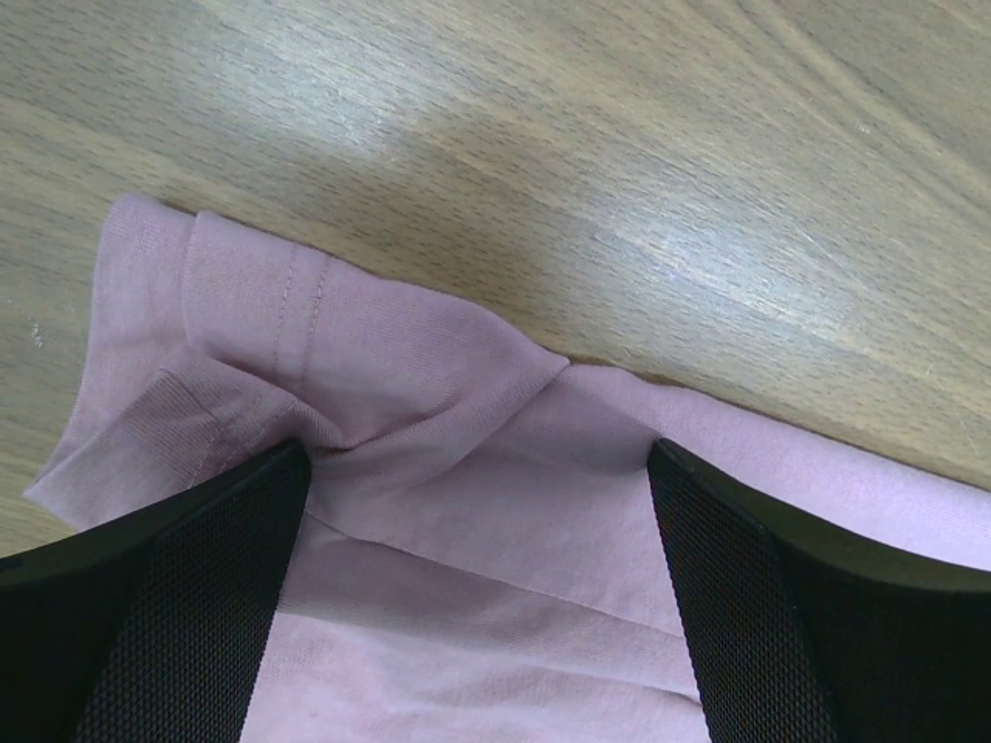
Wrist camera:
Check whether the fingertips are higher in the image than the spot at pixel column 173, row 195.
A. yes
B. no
B
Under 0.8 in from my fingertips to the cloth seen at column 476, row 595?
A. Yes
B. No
B
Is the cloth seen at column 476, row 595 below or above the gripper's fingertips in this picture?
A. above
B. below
B
